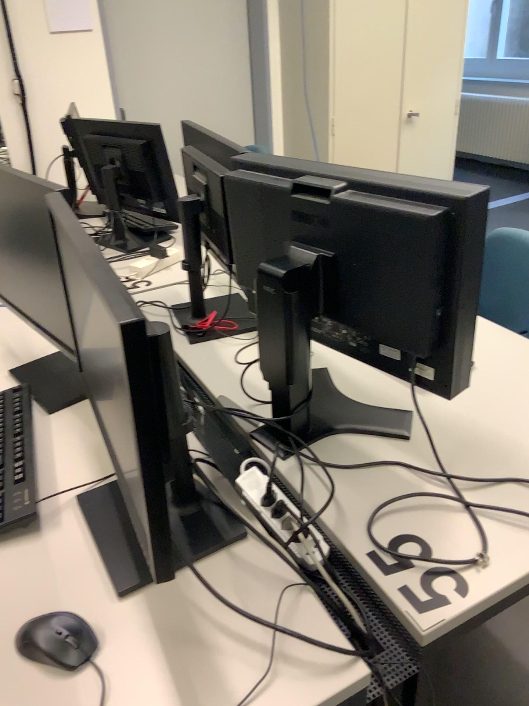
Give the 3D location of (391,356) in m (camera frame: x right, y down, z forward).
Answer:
(0.24, 0.02, 1.08)

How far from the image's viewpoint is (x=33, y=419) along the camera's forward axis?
1291 mm

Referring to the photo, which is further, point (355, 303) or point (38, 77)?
point (38, 77)

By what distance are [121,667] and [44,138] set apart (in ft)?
9.51

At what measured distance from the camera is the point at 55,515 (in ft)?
3.43

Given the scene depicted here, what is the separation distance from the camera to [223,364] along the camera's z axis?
1.48 meters

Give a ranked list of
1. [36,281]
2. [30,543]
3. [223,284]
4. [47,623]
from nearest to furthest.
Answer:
[47,623] → [30,543] → [36,281] → [223,284]

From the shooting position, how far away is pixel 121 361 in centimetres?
69

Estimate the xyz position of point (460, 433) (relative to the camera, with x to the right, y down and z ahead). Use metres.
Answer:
(0.40, 0.18, 1.19)

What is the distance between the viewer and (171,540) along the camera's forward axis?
32.1 inches

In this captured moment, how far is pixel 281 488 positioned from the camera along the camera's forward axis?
1.07 m

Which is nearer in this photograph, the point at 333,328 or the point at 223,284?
the point at 333,328

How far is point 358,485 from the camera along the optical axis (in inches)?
42.1

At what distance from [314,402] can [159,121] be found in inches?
109

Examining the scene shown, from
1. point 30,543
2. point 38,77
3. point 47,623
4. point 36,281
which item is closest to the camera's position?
point 47,623

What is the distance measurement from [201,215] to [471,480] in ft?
3.00

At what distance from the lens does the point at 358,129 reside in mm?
3398

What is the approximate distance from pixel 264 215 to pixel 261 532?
585 millimetres

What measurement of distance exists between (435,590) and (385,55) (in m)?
3.17

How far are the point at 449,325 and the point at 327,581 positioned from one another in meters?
0.46

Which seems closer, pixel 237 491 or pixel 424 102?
pixel 237 491

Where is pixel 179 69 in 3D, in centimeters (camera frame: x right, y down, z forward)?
(-49, -162, 343)

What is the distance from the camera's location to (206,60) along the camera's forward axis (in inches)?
137
